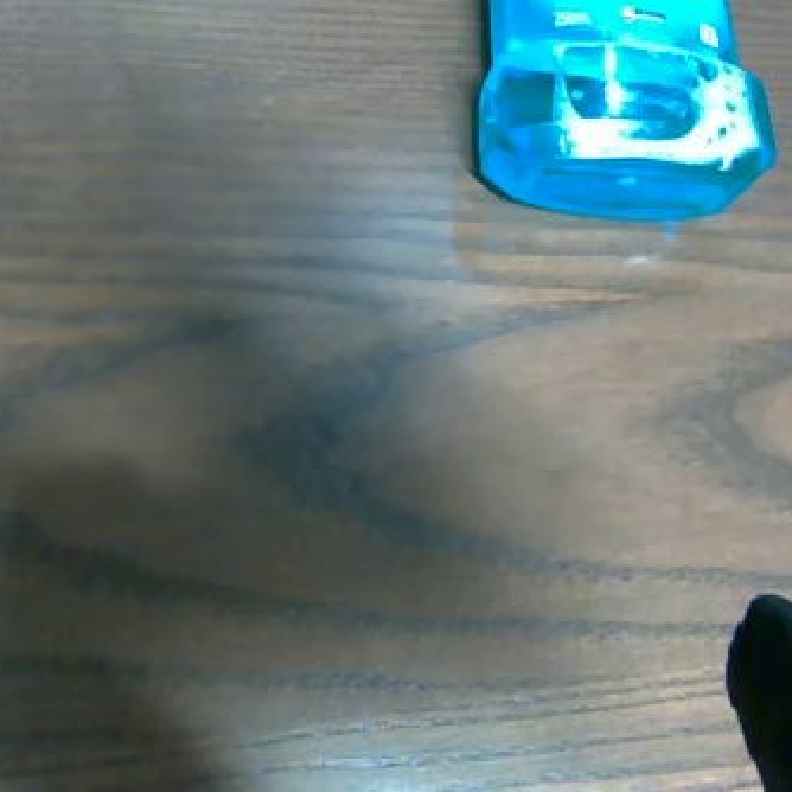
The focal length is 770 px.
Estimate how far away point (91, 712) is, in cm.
16.0
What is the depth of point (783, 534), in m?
0.195
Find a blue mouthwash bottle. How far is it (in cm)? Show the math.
Position in the image: (624, 81)
Edges: (482, 80), (759, 80)
Size in pixels = 759 - 482 = 277 px
Real size ~ 7.1 cm
Distance = focal length * real size / size in pixels = 770 * 7.1 / 277 = 19.7 cm
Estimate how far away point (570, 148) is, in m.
0.189
